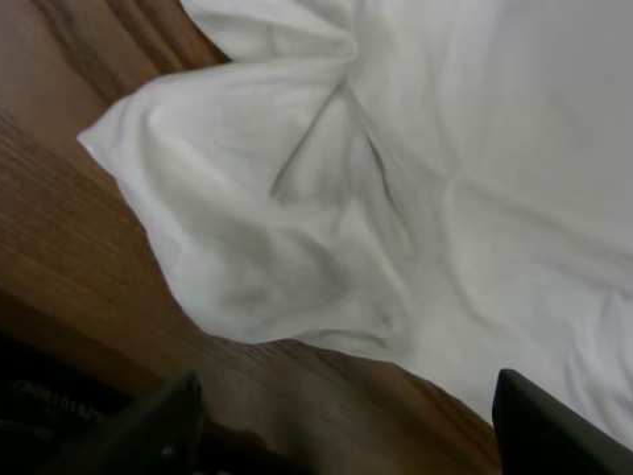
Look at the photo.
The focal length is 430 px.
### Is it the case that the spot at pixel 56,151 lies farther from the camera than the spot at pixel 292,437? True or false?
false

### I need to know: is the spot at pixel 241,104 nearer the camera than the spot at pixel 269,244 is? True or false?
true

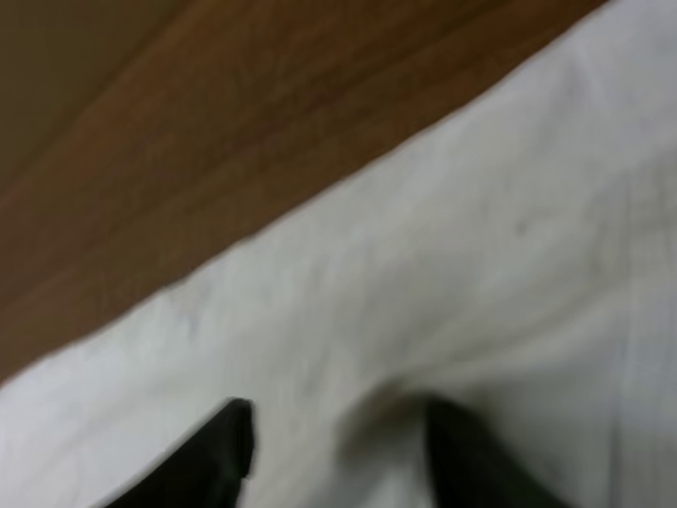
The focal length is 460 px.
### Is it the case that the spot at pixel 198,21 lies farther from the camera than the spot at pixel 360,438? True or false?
true

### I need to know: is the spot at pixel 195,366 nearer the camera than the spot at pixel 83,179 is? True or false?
true

